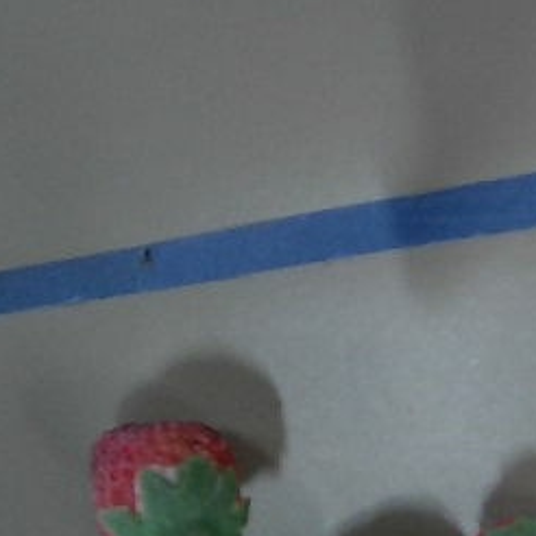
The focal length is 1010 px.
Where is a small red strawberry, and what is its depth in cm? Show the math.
Pixel: (173, 510)
Opposite edges: (96, 500), (247, 500)
Size in the image = 247 - 96 = 151 px
Physical size ≈ 3.1 cm
Distance from the camera = focal length × physical size / size in the image = 1010 × 3.1 / 151 = 20.7 cm
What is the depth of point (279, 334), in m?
0.202
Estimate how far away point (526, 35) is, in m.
0.164
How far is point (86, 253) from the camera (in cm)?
20.8
